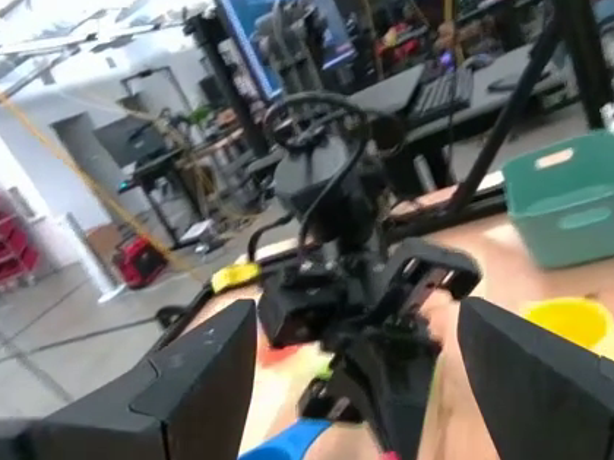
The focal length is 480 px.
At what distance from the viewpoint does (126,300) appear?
453.8 cm

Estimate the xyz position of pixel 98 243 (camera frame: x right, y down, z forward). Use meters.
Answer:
(-2.183, 0.140, 5.039)

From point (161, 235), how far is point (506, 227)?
4863 millimetres

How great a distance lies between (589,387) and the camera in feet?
0.208

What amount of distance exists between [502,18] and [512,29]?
4.63 inches

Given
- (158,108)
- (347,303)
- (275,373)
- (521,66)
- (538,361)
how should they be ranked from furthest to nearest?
1. (158,108)
2. (521,66)
3. (275,373)
4. (347,303)
5. (538,361)

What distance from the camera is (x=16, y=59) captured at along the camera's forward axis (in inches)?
185.08

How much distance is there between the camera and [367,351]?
0.305m

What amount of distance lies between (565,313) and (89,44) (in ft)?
18.111

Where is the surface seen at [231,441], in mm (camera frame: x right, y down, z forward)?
(-13, 37, 81)

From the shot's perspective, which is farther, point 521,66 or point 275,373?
point 521,66

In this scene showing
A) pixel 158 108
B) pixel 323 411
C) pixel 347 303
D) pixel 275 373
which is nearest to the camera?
pixel 347 303

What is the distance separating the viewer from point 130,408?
2.34 inches

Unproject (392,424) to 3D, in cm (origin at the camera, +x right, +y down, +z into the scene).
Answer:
(5.2, 11.7, 28.0)

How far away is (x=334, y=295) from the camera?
329mm

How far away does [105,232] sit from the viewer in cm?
516.3

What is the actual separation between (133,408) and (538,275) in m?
0.549

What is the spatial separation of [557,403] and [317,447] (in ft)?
1.367

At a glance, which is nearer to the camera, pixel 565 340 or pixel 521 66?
pixel 565 340

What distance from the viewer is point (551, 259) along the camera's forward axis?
514 mm

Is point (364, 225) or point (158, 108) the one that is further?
point (158, 108)

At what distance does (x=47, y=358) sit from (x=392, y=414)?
443.8 cm

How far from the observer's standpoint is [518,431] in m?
0.083
